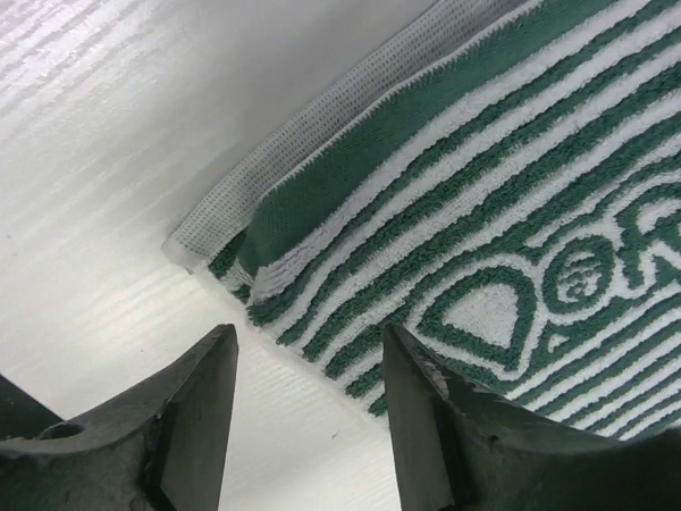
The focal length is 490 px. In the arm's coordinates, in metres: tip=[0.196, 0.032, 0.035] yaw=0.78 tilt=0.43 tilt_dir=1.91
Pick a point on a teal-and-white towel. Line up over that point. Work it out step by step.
Teal-and-white towel: pixel (503, 198)
Going straight down, the gripper lands at: (299, 305)
Gap right in the image ~ 0.071 m
Gap up in the image ~ 0.031 m
Image right, in the arm's axes = (cos(yaw), sin(yaw)) = (cos(0.78), sin(0.78)) = (0.711, 0.703)
Image up, in the arm's axes = (-sin(yaw), cos(yaw)) = (-0.703, 0.711)
Move = gap right * image right + gap up * image up = 0.071 * (0.711, 0.703) + 0.031 * (-0.703, 0.711) = (0.029, 0.072) m
New position = tip + move = (0.196, 0.032) + (0.029, 0.072) = (0.225, 0.104) m
Distance to move = sqrt(0.029**2 + 0.072**2) = 0.078 m
Lined up to begin with (within 0.02 m)? 0.078 >= 0.02, so no
